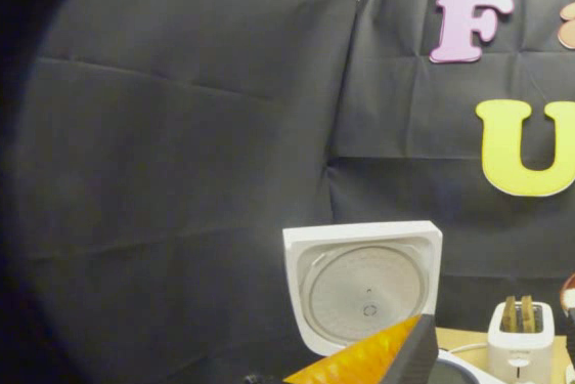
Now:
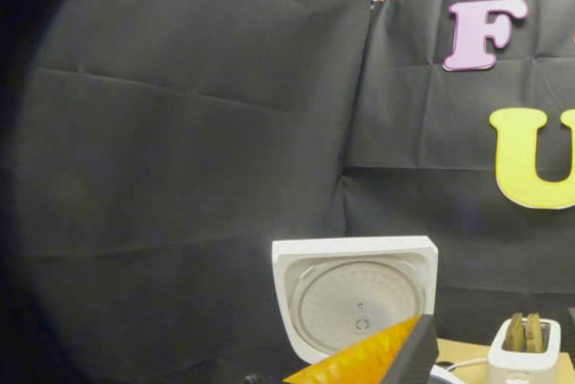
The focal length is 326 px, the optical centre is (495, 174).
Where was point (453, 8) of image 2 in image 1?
[440, 2]
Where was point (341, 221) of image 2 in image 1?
[328, 211]
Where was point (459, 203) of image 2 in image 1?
[445, 191]
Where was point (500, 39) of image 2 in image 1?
[487, 33]
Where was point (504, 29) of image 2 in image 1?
[491, 23]
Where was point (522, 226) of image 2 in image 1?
[506, 213]
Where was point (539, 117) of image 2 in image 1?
[524, 109]
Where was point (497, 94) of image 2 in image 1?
[483, 86]
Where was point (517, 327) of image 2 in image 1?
[511, 309]
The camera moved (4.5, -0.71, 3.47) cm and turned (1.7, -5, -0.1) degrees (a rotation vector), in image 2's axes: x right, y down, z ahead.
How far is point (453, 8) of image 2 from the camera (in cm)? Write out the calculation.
Match in image 1: (440, 2)
Lens distortion: too large to triangulate
Depth: about 112.9 cm
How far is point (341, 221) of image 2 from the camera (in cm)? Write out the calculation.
Match in image 1: (328, 211)
Lens distortion: too large to triangulate
Depth: about 105.7 cm
